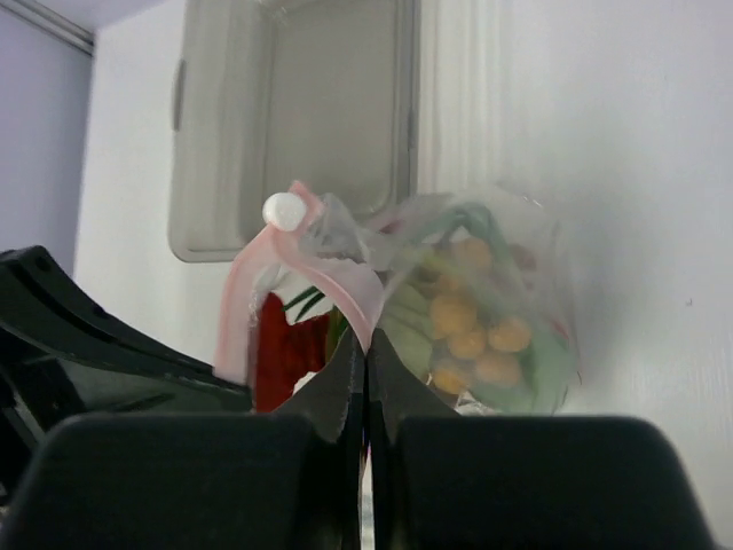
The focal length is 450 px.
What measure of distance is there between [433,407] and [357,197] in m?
0.455

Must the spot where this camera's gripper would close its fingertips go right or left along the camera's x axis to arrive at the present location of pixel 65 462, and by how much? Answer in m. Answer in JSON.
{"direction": "left", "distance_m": 0.021}

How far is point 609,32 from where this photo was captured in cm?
42.0

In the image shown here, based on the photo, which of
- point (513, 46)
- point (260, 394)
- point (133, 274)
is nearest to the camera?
point (260, 394)

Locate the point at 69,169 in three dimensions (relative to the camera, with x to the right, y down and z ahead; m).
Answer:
(-0.546, -0.201, 0.803)

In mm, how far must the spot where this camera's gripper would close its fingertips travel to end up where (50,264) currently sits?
154

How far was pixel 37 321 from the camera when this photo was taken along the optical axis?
0.578 ft

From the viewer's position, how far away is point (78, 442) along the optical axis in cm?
3.3

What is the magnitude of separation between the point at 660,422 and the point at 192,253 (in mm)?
489

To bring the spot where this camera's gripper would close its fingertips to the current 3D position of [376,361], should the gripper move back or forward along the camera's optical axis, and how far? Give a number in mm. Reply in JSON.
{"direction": "back", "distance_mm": 38}

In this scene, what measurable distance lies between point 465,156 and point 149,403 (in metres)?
0.382

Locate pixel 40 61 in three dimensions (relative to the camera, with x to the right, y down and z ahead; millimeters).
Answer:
(-571, -378, 767)

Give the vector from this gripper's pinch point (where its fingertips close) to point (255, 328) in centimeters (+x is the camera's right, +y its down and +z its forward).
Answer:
(-5.4, 0.4, 6.9)

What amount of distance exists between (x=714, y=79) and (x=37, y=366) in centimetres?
51.6

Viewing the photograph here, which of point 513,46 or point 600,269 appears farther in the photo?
point 513,46

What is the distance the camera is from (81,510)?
0.099 feet

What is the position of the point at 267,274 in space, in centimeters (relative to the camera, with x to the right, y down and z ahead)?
(-4.7, -0.3, 20.3)

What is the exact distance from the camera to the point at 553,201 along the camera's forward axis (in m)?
0.426

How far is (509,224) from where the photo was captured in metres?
0.433

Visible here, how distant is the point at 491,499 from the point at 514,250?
0.410m

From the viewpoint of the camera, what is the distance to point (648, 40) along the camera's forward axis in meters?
0.405

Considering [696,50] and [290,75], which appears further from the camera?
[290,75]

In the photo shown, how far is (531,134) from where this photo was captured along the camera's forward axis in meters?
0.442

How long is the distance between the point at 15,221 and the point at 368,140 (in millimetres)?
615

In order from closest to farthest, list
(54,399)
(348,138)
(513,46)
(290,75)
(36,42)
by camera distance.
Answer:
(54,399)
(513,46)
(348,138)
(290,75)
(36,42)

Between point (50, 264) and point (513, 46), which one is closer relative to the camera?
point (50, 264)

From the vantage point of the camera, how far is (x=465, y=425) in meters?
0.034
